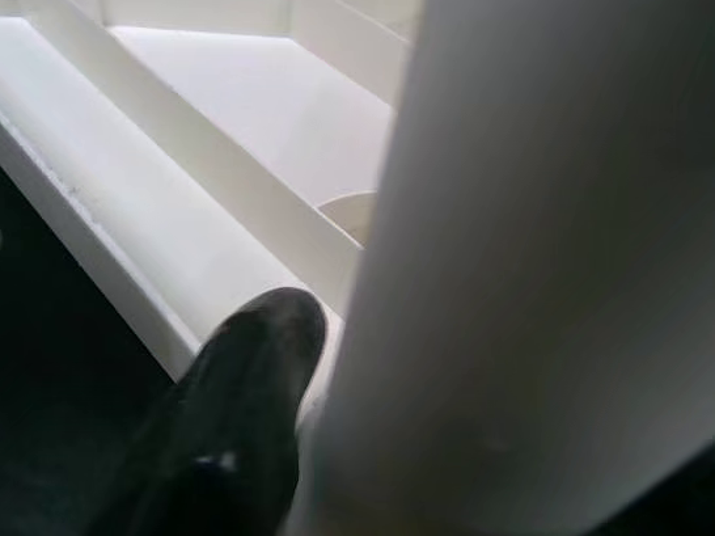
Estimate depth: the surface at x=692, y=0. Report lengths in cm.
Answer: approx. 7.6 cm
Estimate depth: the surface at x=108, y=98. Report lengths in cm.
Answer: approx. 17.9 cm
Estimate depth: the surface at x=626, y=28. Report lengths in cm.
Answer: approx. 8.1 cm
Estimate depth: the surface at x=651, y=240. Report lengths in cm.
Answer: approx. 8.5 cm
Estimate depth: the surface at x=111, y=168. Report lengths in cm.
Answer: approx. 16.5 cm
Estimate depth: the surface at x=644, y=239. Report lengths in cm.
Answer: approx. 8.6 cm
